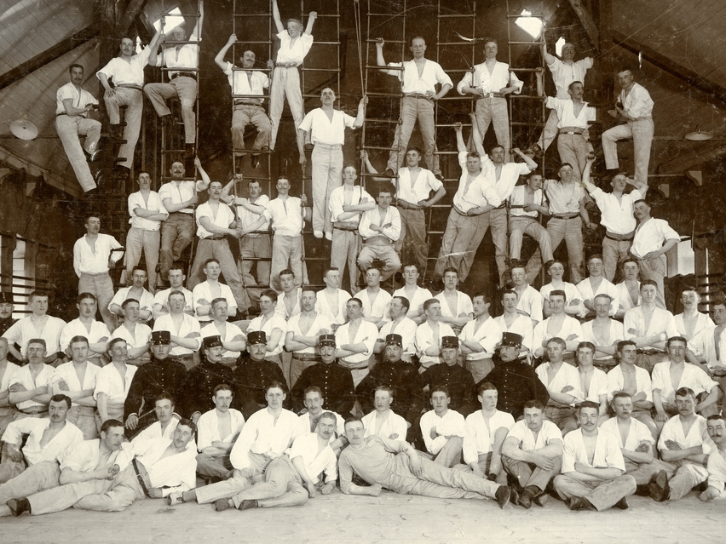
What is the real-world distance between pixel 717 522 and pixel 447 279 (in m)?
3.53

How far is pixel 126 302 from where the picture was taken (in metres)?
7.52

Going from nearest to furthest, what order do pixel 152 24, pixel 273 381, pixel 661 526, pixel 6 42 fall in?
pixel 661 526, pixel 273 381, pixel 6 42, pixel 152 24

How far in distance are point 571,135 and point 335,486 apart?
5818 millimetres

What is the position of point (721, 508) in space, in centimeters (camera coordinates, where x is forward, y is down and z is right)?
(602, 188, 283)

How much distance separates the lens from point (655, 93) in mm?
11618

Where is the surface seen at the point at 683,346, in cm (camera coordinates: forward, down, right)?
(726, 71, 308)

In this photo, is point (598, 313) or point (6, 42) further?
point (6, 42)

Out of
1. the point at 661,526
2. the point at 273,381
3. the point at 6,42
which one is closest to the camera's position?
the point at 661,526

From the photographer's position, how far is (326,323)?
7828 millimetres

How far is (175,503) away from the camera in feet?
19.5

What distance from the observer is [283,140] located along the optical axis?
13.3 metres

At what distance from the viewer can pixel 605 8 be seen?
10.3 m

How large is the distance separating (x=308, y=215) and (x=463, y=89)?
267 centimetres

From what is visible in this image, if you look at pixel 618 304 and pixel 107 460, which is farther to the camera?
pixel 618 304

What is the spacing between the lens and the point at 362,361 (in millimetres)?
7570

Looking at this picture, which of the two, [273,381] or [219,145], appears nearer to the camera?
[273,381]

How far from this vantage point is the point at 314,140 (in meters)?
9.33

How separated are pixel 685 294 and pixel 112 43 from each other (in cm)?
792

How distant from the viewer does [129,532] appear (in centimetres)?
513

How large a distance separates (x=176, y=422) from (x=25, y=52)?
20.4 ft

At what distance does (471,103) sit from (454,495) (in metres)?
7.32

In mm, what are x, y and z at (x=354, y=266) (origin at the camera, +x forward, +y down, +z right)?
(8967, -74, -103)
